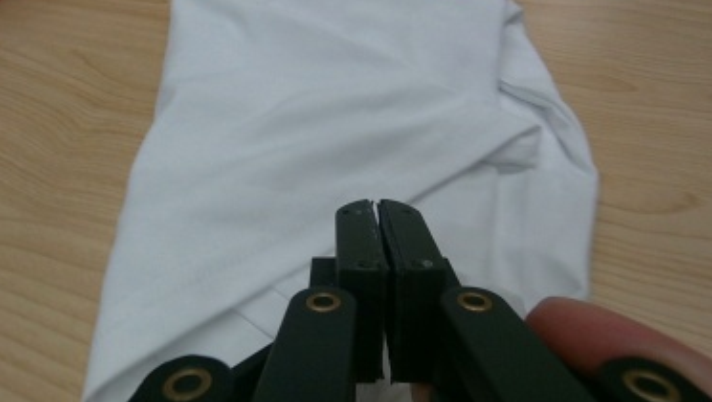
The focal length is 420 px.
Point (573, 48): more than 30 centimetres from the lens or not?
No
